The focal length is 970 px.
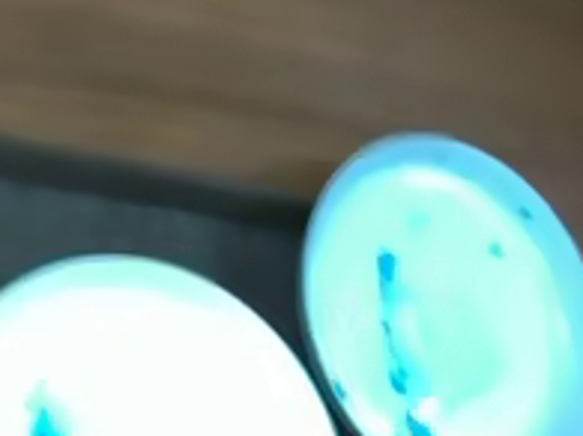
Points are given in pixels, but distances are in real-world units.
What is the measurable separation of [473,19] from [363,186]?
215 millimetres

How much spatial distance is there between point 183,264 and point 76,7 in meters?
0.15

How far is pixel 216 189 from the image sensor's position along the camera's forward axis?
1.562ft

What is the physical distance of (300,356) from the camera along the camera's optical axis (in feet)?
1.55

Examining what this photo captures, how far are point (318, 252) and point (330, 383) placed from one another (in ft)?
0.20

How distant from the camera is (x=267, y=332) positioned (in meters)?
0.44

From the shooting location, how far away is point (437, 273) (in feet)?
1.72

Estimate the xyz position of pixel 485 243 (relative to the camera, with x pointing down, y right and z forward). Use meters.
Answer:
(0.014, 0.099, 0.549)

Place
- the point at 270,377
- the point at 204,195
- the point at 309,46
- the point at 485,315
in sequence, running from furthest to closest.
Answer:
the point at 309,46
the point at 485,315
the point at 204,195
the point at 270,377

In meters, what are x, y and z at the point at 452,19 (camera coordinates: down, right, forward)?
(-0.125, 0.098, 0.657)

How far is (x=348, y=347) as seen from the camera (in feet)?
1.56

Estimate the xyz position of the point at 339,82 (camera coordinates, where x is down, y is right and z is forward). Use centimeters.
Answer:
(-7.7, 2.5, 57.5)

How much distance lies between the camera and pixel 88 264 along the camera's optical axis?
403 mm

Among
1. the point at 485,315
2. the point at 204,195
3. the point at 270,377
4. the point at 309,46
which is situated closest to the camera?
the point at 270,377

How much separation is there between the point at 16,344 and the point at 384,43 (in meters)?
0.32

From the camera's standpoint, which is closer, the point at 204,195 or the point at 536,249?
the point at 204,195

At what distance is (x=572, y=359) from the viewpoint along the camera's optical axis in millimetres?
539

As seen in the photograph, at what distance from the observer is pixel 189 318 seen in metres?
0.43

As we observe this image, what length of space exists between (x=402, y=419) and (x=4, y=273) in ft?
0.67

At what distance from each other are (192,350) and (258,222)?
0.293 feet

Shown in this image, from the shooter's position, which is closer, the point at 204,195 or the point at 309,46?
the point at 204,195

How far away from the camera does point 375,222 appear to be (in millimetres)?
508

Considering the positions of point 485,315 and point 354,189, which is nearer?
point 354,189
